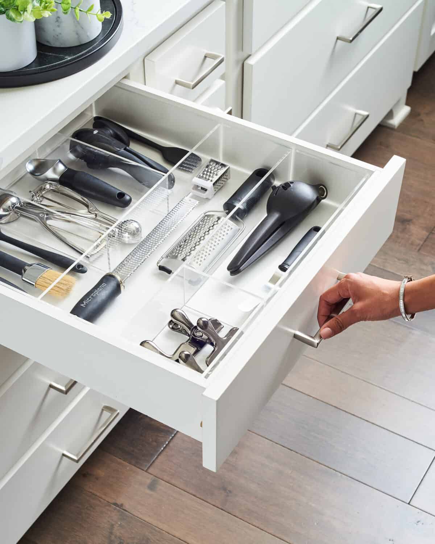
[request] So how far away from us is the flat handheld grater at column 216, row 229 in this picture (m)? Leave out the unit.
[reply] 1.7
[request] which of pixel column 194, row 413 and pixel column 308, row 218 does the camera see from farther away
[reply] pixel column 308, row 218
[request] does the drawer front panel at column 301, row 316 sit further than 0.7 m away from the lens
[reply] yes
